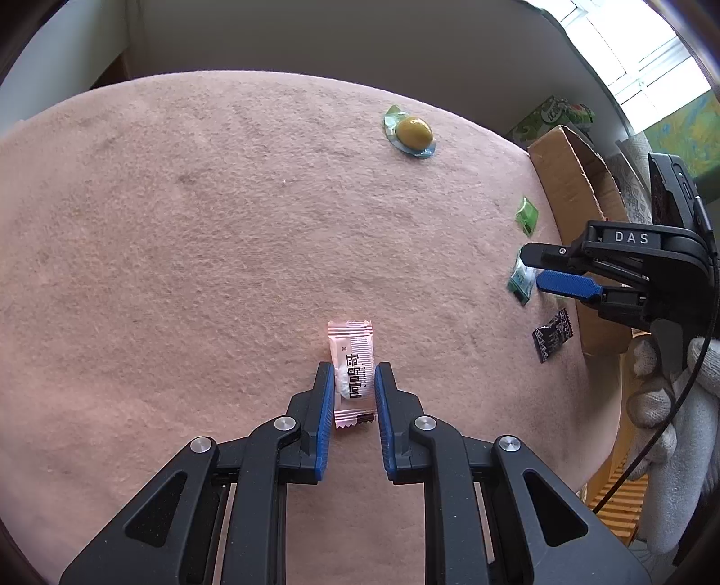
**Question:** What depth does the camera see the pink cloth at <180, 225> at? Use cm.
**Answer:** 12.0 centimeters.

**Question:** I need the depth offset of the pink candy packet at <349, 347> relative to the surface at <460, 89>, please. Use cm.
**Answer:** -43.9 centimeters.

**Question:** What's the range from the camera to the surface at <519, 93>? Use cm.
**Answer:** 53.3 centimeters.

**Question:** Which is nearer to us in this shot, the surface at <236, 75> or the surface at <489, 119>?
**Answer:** The surface at <236, 75>.

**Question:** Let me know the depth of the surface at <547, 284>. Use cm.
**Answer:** 19.1 centimeters.

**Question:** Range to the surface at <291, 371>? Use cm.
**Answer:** 12.5 centimeters.

